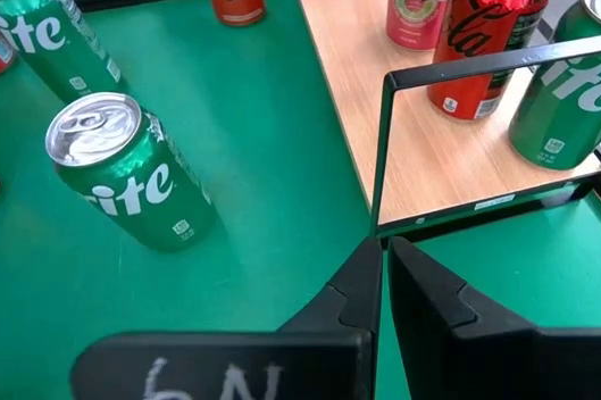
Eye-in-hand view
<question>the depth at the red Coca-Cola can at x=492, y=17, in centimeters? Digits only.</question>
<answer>23.0</answer>
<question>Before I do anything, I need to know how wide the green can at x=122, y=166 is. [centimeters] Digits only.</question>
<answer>6.4</answer>
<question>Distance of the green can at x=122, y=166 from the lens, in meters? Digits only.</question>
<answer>0.212</answer>
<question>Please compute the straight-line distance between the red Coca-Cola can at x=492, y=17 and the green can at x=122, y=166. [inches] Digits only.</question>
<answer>9.5</answer>
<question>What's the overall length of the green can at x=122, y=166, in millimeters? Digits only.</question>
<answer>128</answer>
